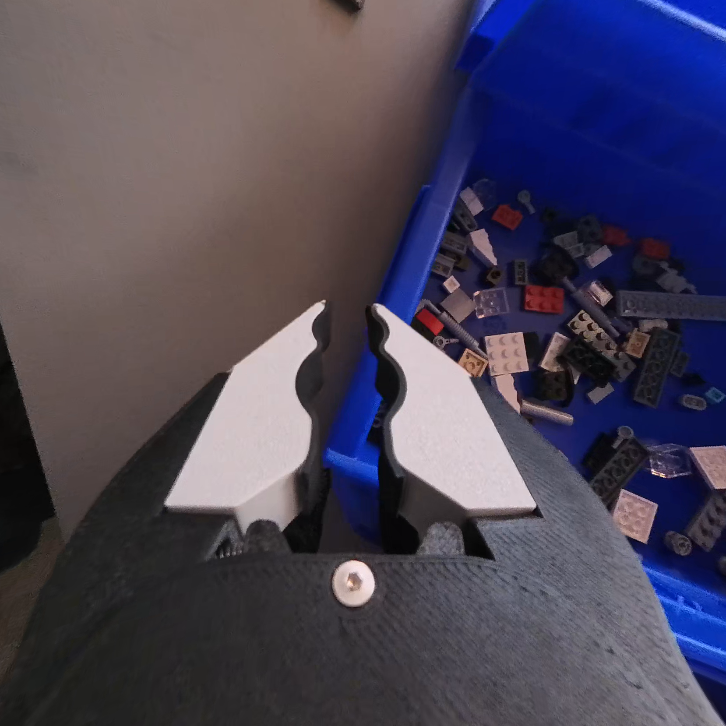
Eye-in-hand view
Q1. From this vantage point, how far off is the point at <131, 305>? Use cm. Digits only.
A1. 20.2

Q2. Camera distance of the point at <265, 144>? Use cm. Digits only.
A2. 21.2

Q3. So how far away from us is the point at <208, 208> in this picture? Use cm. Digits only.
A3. 20.8

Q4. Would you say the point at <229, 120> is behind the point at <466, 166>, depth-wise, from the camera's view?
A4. yes

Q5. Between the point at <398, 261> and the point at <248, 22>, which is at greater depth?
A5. point at <248, 22>

